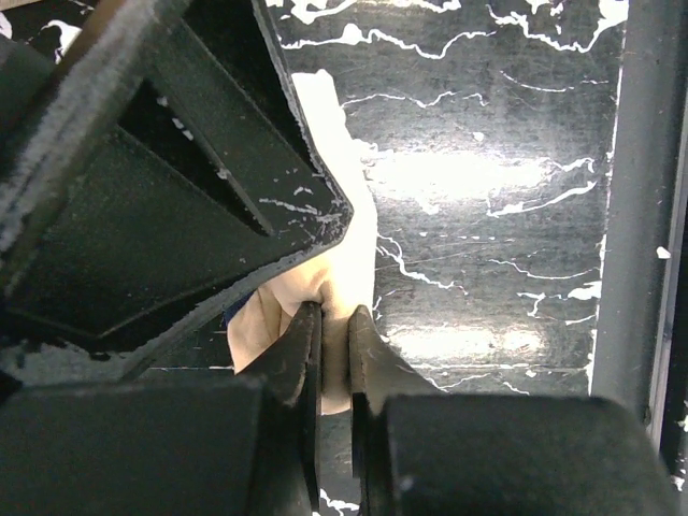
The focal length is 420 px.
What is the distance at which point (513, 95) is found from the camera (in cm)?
15.6

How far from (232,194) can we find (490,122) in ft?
0.382

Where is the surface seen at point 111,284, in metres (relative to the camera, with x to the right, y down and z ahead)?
(-0.035, 0.003, 0.062)

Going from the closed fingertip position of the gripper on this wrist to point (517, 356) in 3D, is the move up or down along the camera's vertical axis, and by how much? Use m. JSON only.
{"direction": "down", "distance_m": 0.020}

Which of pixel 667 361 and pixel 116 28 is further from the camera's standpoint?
pixel 667 361

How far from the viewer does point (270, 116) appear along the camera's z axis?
0.287ft

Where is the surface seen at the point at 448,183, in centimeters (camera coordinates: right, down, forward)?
(4.0, -3.0, 16.0)

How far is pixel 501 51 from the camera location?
0.154 metres

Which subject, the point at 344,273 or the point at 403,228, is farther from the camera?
the point at 403,228

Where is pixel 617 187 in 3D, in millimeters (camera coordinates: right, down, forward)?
(116, -32, 178)

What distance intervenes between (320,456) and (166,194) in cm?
14.3

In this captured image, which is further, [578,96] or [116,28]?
[578,96]

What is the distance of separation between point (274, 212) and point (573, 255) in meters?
0.130

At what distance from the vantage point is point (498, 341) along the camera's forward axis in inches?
6.72

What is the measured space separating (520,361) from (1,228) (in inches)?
6.87

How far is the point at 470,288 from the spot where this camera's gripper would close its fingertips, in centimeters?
5.5

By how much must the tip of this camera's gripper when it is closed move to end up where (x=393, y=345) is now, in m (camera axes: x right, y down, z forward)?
(0.021, 0.014, 0.020)

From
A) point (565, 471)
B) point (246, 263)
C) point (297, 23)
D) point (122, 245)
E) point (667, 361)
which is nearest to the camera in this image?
point (565, 471)

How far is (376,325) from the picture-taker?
168mm

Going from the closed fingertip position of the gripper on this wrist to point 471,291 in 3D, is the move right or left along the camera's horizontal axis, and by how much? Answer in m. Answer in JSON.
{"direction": "right", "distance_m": 0.052}

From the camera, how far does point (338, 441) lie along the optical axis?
175 millimetres

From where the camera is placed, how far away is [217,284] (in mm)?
80

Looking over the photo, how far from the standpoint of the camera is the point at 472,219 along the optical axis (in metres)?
0.163

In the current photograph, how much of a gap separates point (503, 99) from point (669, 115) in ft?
0.264

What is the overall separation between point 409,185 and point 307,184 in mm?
68

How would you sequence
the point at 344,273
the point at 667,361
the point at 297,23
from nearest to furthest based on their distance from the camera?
the point at 344,273
the point at 297,23
the point at 667,361

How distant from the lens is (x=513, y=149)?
15.9 cm
